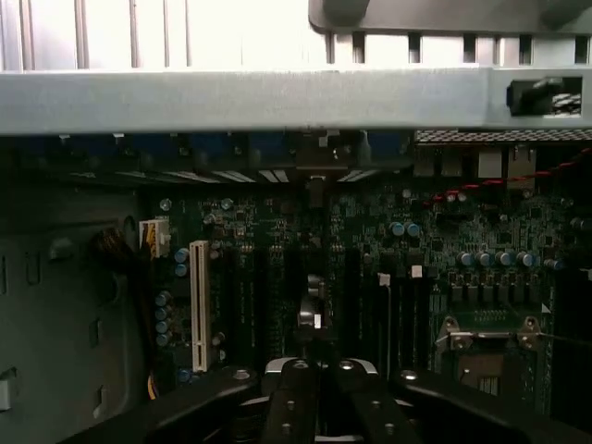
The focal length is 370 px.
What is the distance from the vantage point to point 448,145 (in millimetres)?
224

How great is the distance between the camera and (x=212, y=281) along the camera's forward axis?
0.248 meters

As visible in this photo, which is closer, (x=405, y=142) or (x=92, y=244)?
(x=405, y=142)

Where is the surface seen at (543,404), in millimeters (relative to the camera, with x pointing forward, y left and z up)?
(250, -173, -124)

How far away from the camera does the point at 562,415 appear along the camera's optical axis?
0.821 feet

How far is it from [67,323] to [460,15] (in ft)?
1.002

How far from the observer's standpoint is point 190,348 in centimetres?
25.0

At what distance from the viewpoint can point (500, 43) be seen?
0.257 m

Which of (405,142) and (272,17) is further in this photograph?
(272,17)

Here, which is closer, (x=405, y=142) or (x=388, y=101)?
(x=388, y=101)

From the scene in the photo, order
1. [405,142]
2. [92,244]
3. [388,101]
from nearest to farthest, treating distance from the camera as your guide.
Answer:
[388,101] < [405,142] < [92,244]

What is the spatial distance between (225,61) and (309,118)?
19.0 centimetres

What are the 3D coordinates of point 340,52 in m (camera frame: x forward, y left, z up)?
(0.256, -0.032, 0.123)

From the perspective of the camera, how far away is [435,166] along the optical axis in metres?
0.233

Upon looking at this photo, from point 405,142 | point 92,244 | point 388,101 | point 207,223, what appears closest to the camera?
point 388,101

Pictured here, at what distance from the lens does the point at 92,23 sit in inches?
9.92

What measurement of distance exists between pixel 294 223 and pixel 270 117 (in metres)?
0.153

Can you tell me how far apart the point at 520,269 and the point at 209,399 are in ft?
0.771

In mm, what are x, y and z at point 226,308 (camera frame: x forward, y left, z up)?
(249, 47, -56)

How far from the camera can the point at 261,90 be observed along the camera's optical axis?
0.311 ft

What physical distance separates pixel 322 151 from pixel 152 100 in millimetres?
63

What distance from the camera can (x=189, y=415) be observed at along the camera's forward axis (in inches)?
3.32

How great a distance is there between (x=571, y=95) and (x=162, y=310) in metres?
0.237
